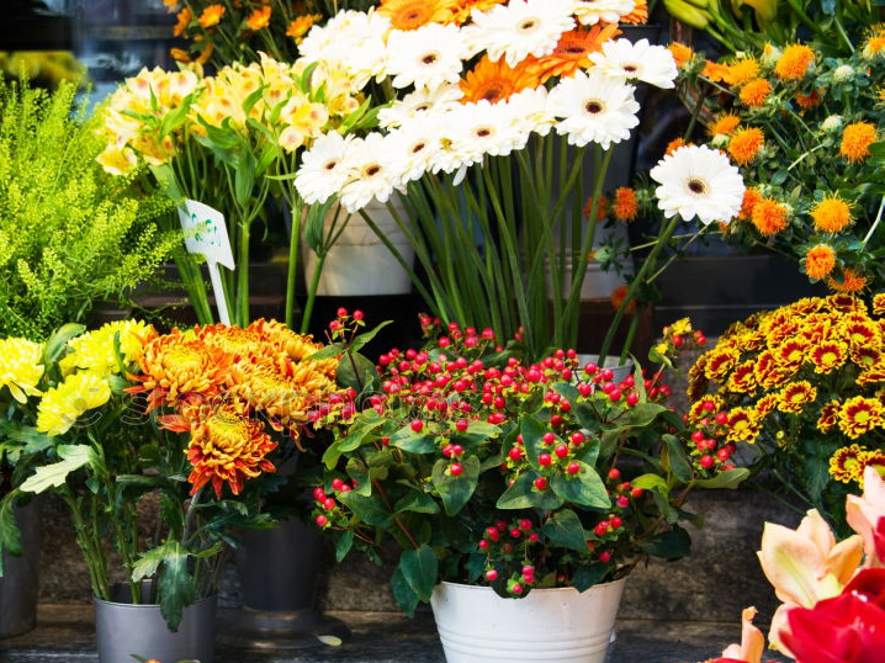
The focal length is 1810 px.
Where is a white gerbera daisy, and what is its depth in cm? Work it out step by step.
Position in the image: (698, 185)
Endpoints: (652, 169), (742, 200)
Size in the image = √((742 − 652)² + (200 − 169)²) = 95 px
Actual size ≈ 10.8 cm
Distance from the camera = focal length × actual size ÷ size in the image = 1810 × 10.8 ÷ 95 = 205.8 cm
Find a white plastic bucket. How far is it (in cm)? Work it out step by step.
Position in the image: (528, 648)
Endpoints: (441, 643), (604, 651)
Size in the image = √((604 − 441)² + (651 − 643)²) = 163 px
Actual size ≈ 18.9 cm
Distance from the camera = focal length × actual size ÷ size in the image = 1810 × 18.9 ÷ 163 = 209.9 cm
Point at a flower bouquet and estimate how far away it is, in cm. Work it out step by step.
Position in the image: (514, 498)
Endpoints: (326, 465), (688, 535)
Size in the image = √((688 − 326)² + (535 − 465)²) = 369 px
Actual size ≈ 42.0 cm
Distance from the camera = focal length × actual size ÷ size in the image = 1810 × 42.0 ÷ 369 = 206.0 cm
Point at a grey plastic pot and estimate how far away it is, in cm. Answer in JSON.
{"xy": [11, 587], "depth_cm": 246.7}
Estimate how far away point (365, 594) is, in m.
2.575
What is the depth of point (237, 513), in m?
2.133
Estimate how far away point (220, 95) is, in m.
2.252
